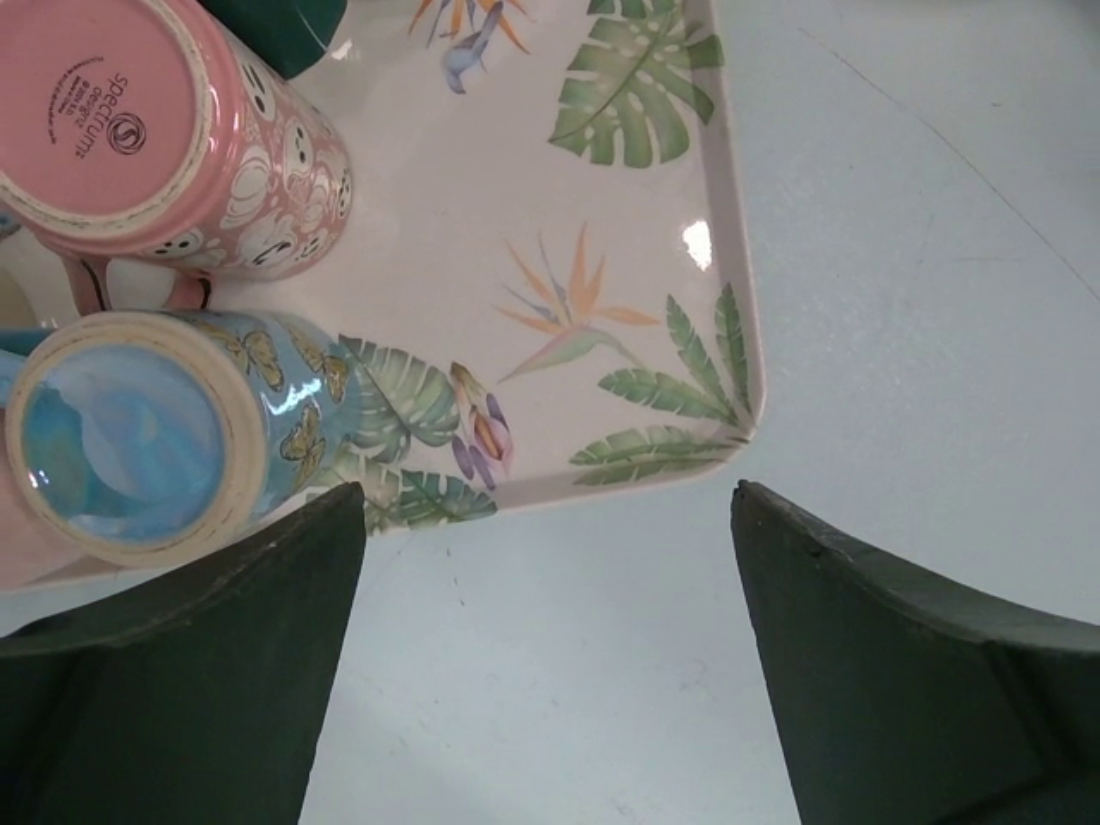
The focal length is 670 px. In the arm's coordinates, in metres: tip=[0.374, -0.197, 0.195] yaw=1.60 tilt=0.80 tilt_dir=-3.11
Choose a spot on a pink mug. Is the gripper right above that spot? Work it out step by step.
Pink mug: pixel (164, 121)
Spot straight below the gripper: (556, 425)
Error right in the picture ≈ -0.113 m
Error up in the picture ≈ 0.102 m
Picture right, in the arm's axes = (cos(yaw), sin(yaw)) = (cos(1.60), sin(1.60)) = (-0.029, 1.000)
Picture up, in the arm's axes = (-sin(yaw), cos(yaw)) = (-1.000, -0.029)
Move = error right * picture right + error up * picture up = -0.113 * (-0.029, 1.000) + 0.102 * (-1.000, -0.029) = (-0.099, -0.116) m
Target = tip + move = (0.374, -0.197) + (-0.099, -0.116) = (0.275, -0.313) m
Distance to move = sqrt((-0.099)^2 + (-0.116)^2) = 0.153 m
Lined up (within 0.02 m)? 0.153 >= 0.02, so no
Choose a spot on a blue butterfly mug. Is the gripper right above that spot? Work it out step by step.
Blue butterfly mug: pixel (146, 430)
Spot straight below the gripper: (556, 425)
Error right in the picture ≈ -0.126 m
Error up in the picture ≈ 0.011 m
Picture right, in the arm's axes = (cos(yaw), sin(yaw)) = (cos(1.60), sin(1.60)) = (-0.029, 1.000)
Picture up, in the arm's axes = (-sin(yaw), cos(yaw)) = (-1.000, -0.029)
Move = error right * picture right + error up * picture up = -0.126 * (-0.029, 1.000) + 0.011 * (-1.000, -0.029) = (-0.007, -0.126) m
Target = tip + move = (0.374, -0.197) + (-0.007, -0.126) = (0.367, -0.323) m
Distance to move = sqrt((-0.007)^2 + (-0.126)^2) = 0.126 m
Lined up (within 0.02 m)? 0.126 >= 0.02, so no
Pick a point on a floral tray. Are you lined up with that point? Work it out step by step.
Floral tray: pixel (568, 189)
Spot straight below the gripper: (556, 425)
Error right in the picture ≈ 0.006 m
Error up in the picture ≈ 0.111 m
Picture right, in the arm's axes = (cos(yaw), sin(yaw)) = (cos(1.60), sin(1.60)) = (-0.029, 1.000)
Picture up, in the arm's axes = (-sin(yaw), cos(yaw)) = (-1.000, -0.029)
Move = error right * picture right + error up * picture up = 0.006 * (-0.029, 1.000) + 0.111 * (-1.000, -0.029) = (-0.111, 0.003) m
Target = tip + move = (0.374, -0.197) + (-0.111, 0.003) = (0.263, -0.194) m
Distance to move = sqrt((-0.111)^2 + 0.003^2) = 0.111 m
Lined up (within 0.02 m)? 0.111 >= 0.02, so no
